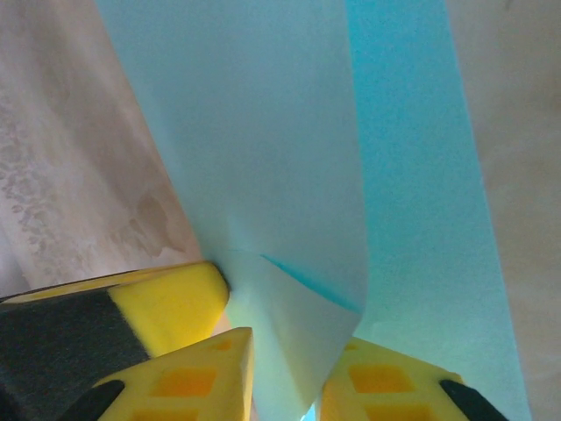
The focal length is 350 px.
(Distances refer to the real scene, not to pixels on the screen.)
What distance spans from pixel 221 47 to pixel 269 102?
0.063 feet

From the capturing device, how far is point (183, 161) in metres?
0.116

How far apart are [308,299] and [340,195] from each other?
0.113 ft

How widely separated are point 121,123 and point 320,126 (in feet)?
0.319

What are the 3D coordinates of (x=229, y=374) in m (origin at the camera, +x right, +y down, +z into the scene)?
(-0.010, 0.031, 0.066)

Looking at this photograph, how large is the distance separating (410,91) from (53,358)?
10.1 cm

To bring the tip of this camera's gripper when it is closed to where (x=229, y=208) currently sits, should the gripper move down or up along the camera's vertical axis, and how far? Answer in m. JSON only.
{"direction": "up", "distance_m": 0.037}

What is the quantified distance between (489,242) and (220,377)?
0.055m

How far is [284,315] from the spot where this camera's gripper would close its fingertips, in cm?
1.3

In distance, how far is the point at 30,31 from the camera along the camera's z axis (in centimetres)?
16.5

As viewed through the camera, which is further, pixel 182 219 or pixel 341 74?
pixel 182 219

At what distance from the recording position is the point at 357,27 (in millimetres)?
62

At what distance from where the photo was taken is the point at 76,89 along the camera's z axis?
15.4 cm

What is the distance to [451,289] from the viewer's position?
2.71 inches

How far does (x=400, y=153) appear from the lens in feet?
0.215

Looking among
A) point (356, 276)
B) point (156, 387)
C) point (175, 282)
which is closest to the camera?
point (156, 387)

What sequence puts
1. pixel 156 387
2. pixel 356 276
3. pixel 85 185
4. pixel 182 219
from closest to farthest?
pixel 156 387, pixel 356 276, pixel 182 219, pixel 85 185

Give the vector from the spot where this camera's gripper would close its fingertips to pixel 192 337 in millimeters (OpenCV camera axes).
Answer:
(-28, 2, 12)

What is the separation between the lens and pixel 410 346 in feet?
0.264

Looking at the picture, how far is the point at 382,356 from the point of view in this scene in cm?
7.2

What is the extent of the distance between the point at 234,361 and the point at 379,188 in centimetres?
4.6

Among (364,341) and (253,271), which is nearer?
(364,341)

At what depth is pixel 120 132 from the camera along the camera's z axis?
14.0cm

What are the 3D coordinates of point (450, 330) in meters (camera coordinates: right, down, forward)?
(0.036, 0.024, 0.072)

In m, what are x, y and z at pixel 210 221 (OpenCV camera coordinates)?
(-0.024, 0.002, 0.118)

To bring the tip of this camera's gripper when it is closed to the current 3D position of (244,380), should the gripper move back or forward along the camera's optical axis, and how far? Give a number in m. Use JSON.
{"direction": "back", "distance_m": 0.020}
